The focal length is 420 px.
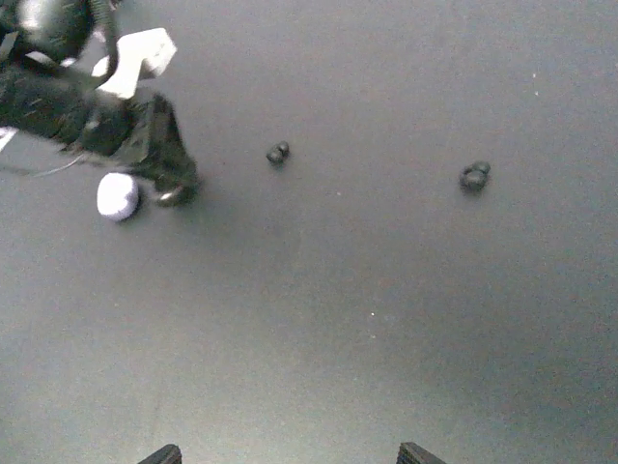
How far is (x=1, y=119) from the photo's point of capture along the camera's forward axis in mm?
260

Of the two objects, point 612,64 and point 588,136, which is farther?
point 612,64

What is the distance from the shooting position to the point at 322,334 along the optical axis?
33.3cm

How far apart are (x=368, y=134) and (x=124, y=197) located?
0.881 ft

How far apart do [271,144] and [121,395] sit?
0.287 metres

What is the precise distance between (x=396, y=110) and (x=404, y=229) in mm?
140

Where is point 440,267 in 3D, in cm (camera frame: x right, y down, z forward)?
(10.3, 2.8, 33.7)

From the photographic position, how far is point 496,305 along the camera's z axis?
1.022 feet

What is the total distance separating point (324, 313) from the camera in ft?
1.120

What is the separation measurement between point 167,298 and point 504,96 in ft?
1.215

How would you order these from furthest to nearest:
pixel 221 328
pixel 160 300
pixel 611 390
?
pixel 160 300 > pixel 221 328 > pixel 611 390

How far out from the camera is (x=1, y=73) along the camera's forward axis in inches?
9.86

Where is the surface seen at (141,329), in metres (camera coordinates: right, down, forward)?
(-0.156, 0.091, 0.379)

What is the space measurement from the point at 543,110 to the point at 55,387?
51.1 cm

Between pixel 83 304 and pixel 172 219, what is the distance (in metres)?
0.125

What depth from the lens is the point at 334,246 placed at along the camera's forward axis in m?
0.371

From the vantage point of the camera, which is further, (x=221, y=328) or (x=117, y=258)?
(x=117, y=258)

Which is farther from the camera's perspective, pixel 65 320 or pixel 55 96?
pixel 65 320

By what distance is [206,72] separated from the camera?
1.830 ft

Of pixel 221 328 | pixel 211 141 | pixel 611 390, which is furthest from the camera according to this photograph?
pixel 211 141

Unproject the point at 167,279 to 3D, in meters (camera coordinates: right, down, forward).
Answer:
(-0.138, 0.047, 0.400)

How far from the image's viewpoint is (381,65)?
47.0 cm

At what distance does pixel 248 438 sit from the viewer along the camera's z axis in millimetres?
307
